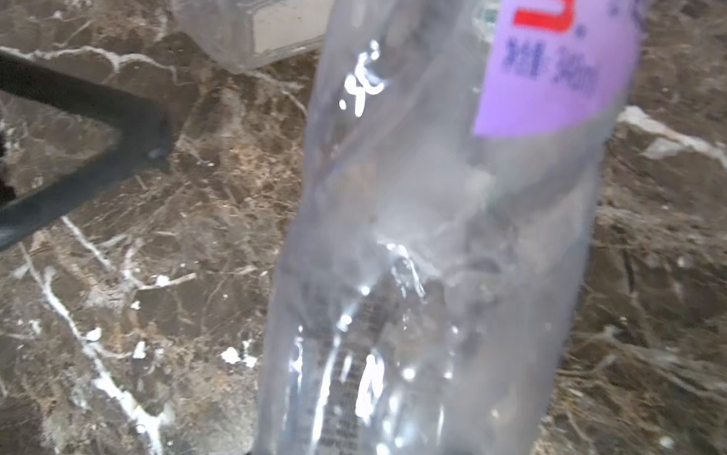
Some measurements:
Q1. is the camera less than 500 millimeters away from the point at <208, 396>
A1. Yes.

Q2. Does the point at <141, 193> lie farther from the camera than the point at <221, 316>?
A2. Yes.

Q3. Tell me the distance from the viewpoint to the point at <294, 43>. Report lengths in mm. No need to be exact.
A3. 220 millimeters from the camera.

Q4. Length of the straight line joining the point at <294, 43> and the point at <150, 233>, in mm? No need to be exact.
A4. 138 millimeters or so.

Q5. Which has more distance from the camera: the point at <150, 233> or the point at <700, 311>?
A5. The point at <150, 233> is further.

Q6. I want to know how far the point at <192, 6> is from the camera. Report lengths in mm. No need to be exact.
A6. Looks like 197 millimeters.

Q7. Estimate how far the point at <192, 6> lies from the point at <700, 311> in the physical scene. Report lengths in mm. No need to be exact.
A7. About 246 millimeters apart.

